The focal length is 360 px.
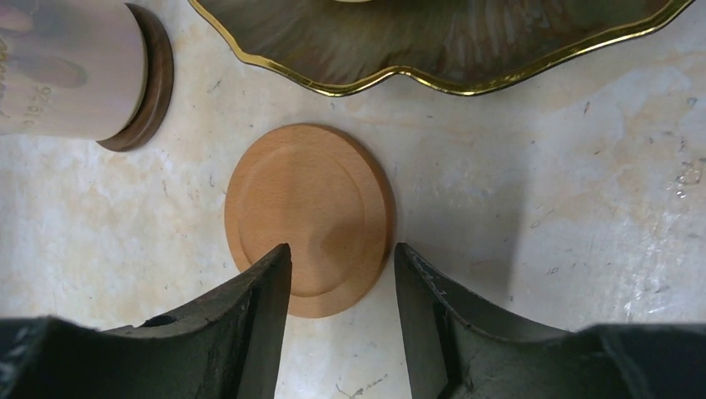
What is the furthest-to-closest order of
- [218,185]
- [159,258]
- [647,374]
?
[159,258] > [218,185] > [647,374]

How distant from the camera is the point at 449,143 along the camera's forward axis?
0.142 m

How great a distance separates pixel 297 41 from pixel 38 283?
303mm

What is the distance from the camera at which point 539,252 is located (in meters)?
0.129

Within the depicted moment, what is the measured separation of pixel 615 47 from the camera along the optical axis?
11.7 centimetres

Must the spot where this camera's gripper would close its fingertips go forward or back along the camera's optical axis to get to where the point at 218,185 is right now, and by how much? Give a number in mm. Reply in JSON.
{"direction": "forward", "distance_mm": 47}

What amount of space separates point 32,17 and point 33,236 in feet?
0.687

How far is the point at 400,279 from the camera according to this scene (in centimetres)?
13.8

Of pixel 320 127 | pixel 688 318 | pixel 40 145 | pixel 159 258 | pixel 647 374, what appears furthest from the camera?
pixel 40 145

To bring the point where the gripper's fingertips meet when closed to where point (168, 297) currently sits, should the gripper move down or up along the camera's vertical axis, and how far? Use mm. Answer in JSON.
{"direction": "down", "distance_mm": 37}

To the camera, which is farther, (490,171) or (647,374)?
(490,171)

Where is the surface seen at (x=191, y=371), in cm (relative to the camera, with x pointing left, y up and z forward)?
(2.5, -2.6, 5.4)

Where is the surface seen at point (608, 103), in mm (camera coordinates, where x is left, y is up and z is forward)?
(-85, 33, 118)

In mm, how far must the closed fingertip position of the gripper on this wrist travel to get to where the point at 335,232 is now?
13

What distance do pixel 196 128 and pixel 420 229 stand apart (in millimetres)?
139

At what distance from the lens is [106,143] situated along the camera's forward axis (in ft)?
0.732

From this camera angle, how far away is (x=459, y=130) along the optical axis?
0.140m

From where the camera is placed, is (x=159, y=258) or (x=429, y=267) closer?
(x=429, y=267)

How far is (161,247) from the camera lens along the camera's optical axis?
0.218 meters

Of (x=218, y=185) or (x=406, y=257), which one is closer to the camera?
(x=406, y=257)

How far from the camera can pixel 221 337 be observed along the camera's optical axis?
6.7cm

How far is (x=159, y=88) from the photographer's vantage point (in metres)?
0.203

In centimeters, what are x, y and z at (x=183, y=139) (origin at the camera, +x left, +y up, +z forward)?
(9.8, 3.6, 20.7)

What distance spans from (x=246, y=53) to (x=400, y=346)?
0.133m

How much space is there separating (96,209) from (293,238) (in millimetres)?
169

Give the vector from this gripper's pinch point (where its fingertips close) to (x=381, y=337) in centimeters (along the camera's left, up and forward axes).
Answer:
(-1.6, -3.9, 0.8)

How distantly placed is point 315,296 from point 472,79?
0.113 metres
